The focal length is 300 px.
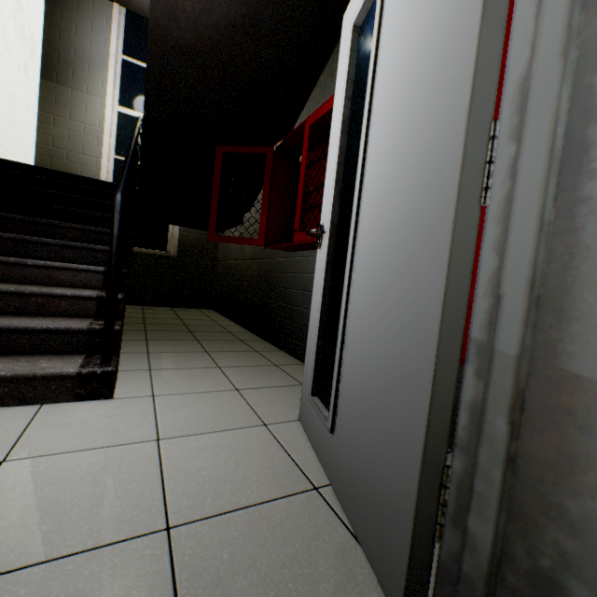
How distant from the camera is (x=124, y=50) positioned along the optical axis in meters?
5.33

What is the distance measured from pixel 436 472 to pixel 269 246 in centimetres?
256

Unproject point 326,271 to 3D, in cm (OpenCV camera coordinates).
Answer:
(13, -12, 136)

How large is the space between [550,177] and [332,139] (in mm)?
1166

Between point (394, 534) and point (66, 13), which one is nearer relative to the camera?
point (394, 534)

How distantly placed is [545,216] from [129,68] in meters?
7.20

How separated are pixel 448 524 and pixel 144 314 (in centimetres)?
483

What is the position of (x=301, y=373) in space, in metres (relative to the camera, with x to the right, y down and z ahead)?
(0.03, 0.62, 2.48)

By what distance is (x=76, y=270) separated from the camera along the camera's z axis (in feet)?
7.34

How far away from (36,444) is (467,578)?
4.86 ft

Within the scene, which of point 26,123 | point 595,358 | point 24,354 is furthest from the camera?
point 26,123

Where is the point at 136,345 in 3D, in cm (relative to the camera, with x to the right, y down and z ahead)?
(-151, 44, 279)

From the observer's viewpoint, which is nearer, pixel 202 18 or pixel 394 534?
pixel 394 534

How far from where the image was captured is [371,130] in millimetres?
1042

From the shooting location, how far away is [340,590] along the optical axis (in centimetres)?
73

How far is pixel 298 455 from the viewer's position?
1.29m

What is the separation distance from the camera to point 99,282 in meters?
2.31

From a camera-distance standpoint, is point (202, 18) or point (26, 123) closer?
point (202, 18)

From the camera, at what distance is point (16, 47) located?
150 inches

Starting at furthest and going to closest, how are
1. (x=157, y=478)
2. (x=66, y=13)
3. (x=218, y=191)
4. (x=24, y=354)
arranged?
(x=66, y=13)
(x=218, y=191)
(x=24, y=354)
(x=157, y=478)

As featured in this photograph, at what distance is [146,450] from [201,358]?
1.40 m

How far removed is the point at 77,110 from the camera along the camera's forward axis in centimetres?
496

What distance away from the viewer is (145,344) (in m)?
2.86
